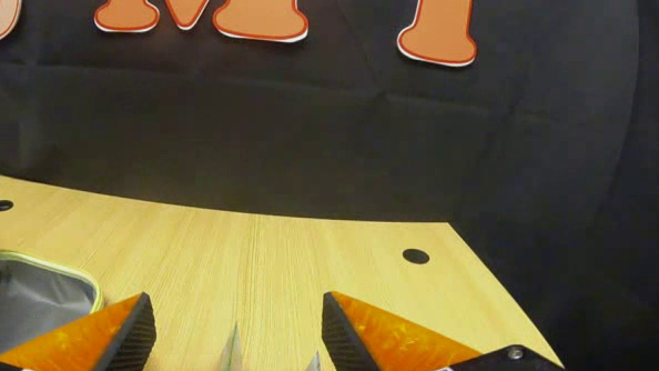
The light wooden table at column 231, row 254 and the surface at column 250, row 186: which of them is farther from the lens?
a) the surface at column 250, row 186
b) the light wooden table at column 231, row 254
a)

I need the actual distance from the surface at column 2, row 269 to the light wooden table at column 231, row 254, not the on-screen one.
a) 35.5 cm
b) 23.8 cm
a)

how far is it the surface at column 443, row 281 to the surface at column 164, row 22
a) 13.2 cm
b) 67.2 cm
c) 22.7 cm
d) 39.0 cm
b)

how much deeper in the frame is the surface at column 87, row 49 than the surface at column 2, row 269
a) 10.2 cm
b) 15.0 cm
c) 7.0 cm
d) 4.8 cm
b)

How far does the surface at column 164, row 22 lie from the point of view of this shot?
a) 21.3 cm
b) 98.0 cm
c) 45.7 cm
c)

